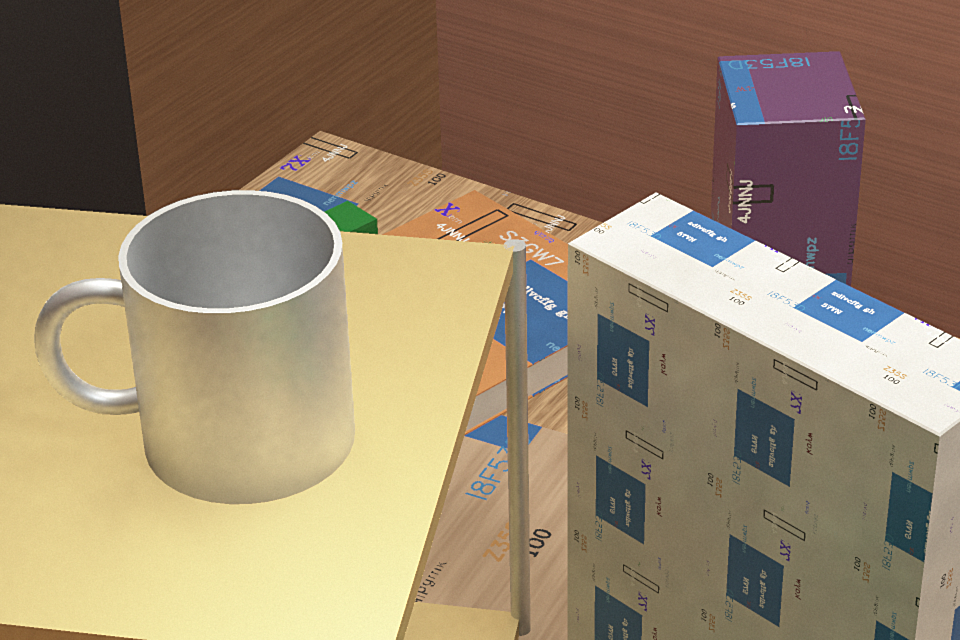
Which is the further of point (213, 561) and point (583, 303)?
point (583, 303)

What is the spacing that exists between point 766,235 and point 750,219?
1.4 centimetres

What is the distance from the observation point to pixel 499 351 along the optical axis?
4.253 feet

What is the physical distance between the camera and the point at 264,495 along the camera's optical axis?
2.821 ft

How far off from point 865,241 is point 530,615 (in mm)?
520

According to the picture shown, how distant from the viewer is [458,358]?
3.070 ft

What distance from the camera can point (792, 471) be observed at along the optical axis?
869mm

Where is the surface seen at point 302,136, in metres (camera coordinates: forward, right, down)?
(3.102, -0.246, -0.254)

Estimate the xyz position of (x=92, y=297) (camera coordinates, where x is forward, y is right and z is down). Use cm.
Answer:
(84.6, -14.7, -0.9)

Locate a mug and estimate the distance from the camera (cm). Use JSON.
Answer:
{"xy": [226, 368], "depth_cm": 82.4}

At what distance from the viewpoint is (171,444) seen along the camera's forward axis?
855mm

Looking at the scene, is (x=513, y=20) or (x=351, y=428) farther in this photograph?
(x=513, y=20)

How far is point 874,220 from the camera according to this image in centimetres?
153.4

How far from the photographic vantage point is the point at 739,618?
93.4 cm

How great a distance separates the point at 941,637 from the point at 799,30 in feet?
2.27

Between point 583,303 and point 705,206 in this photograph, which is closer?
point 583,303

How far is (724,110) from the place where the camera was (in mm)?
1198

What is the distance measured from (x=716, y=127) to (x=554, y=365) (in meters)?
0.17
